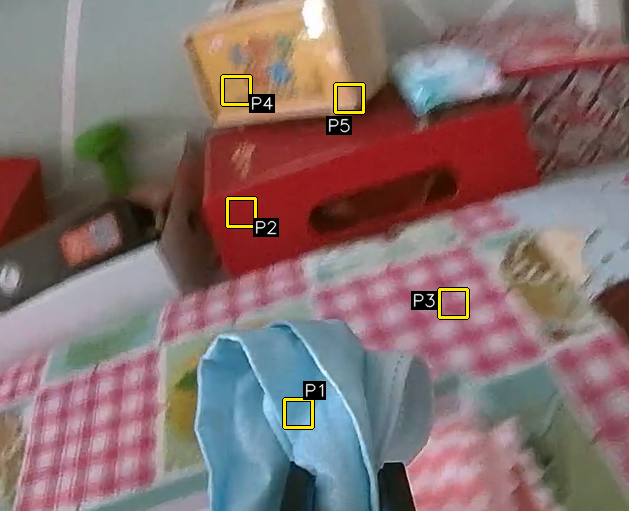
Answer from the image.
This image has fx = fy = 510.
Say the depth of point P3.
About 13.1 inches.
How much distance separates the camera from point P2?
About 19.3 inches.
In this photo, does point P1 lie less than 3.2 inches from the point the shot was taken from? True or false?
False.
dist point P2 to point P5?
About 6.7 inches.
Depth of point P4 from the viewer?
About 23.3 inches.
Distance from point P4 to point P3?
About 15.5 inches.
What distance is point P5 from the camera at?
About 20.9 inches.
